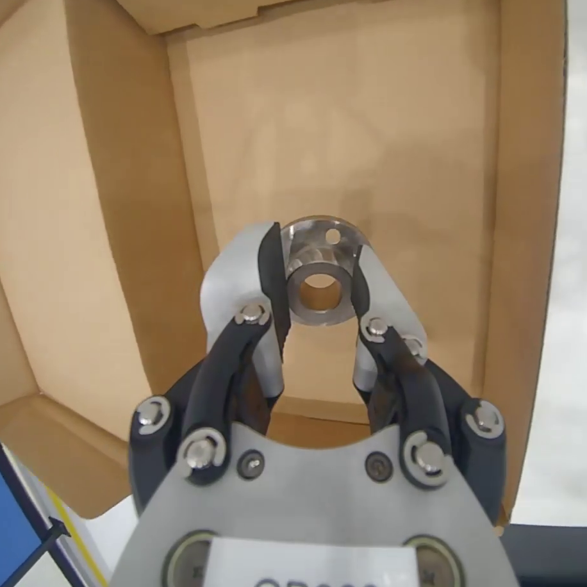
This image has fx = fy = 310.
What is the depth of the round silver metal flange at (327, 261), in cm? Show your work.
Real span ~ 5.0 cm
Endpoints: (322, 216), (334, 324)
Apparent span = sqrt((334 - 322)**2 + (324 - 216)**2) = 109 px
Distance from the camera = focal length * real span / apparent span = 310 * 5.0 / 109 = 14.2 cm
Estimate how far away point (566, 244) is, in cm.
17.3
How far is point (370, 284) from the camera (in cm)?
11.3
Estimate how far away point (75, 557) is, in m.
1.576
